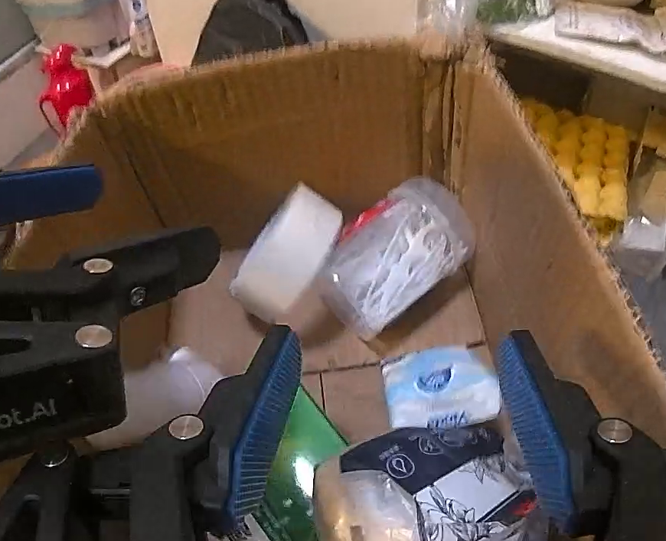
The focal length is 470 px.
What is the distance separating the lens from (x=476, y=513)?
0.460 feet

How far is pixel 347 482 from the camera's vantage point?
0.147 metres

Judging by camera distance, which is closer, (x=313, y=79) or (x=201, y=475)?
(x=201, y=475)

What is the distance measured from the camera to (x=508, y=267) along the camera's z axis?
0.750 ft

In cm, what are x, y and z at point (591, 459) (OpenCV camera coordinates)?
(4.3, 3.5, 6.9)

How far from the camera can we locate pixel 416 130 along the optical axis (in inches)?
10.62

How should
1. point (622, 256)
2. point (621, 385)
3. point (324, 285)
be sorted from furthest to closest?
point (622, 256) → point (324, 285) → point (621, 385)

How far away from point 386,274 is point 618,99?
2.803ft

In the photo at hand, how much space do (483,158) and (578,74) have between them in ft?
2.654

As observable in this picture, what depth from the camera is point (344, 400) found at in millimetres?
275

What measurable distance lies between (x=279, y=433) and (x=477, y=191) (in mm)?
198

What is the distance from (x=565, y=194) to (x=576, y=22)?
557mm

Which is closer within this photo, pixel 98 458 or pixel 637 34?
pixel 98 458

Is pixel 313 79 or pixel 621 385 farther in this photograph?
pixel 313 79

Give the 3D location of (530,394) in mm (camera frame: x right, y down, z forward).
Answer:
(40, 27, 90)

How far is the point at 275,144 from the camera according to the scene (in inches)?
10.68

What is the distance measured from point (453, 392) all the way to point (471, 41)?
177mm

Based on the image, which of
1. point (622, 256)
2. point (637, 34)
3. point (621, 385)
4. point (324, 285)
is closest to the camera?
point (621, 385)

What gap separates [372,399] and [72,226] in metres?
0.191

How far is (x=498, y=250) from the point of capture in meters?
0.239

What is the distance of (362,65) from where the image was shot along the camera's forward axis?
233 mm

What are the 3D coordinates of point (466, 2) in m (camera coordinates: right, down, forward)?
(0.161, -0.334, 0.507)

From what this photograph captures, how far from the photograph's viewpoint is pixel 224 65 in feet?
0.746
